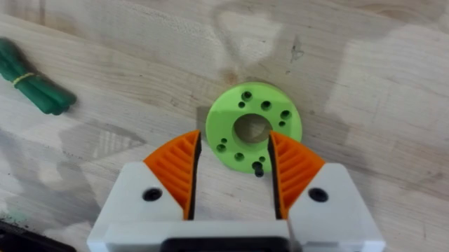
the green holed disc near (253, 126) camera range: 9.9 inches
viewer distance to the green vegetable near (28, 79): 10.2 inches
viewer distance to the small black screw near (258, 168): 9.7 inches
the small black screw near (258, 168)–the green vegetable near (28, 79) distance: 9.8 inches
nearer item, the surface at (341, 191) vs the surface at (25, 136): the surface at (341, 191)
